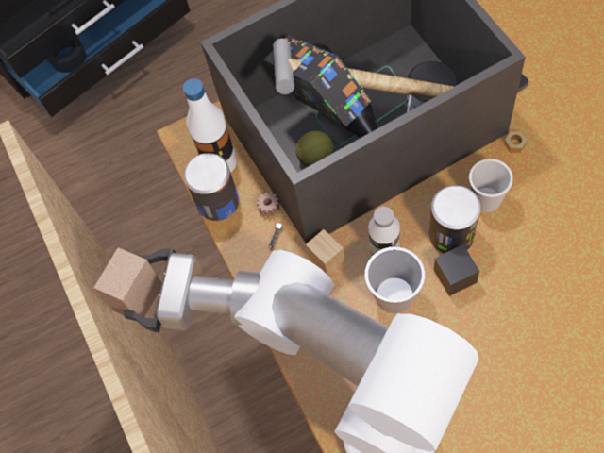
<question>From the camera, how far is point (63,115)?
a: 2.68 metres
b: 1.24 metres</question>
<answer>a</answer>
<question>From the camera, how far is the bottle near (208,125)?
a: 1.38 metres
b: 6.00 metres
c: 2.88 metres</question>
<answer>a</answer>
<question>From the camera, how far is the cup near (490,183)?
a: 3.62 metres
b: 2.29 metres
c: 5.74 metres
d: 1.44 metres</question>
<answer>d</answer>
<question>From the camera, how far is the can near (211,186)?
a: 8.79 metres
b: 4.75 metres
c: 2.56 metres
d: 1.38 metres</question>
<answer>d</answer>
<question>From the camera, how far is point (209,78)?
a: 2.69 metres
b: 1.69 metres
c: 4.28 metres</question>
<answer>a</answer>
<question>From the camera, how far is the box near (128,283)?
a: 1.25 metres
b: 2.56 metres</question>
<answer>a</answer>
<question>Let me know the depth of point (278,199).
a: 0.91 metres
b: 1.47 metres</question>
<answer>b</answer>
